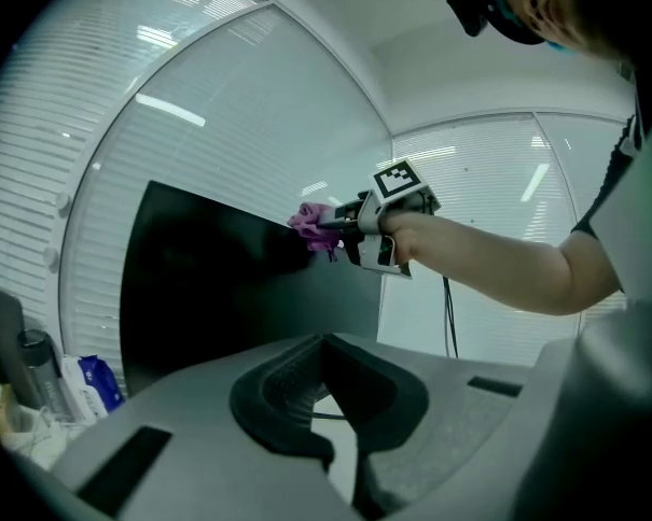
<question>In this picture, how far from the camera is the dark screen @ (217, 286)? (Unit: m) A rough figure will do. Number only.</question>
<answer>0.19</answer>
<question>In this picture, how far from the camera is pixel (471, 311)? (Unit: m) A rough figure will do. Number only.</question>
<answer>0.71</answer>
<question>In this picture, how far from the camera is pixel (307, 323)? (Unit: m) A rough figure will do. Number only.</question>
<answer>0.30</answer>
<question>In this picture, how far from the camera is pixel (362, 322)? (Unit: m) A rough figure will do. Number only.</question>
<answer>0.45</answer>
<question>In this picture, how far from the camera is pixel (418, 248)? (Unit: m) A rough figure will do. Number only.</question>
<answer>0.19</answer>
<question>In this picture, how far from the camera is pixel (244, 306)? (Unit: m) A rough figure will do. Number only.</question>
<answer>0.21</answer>
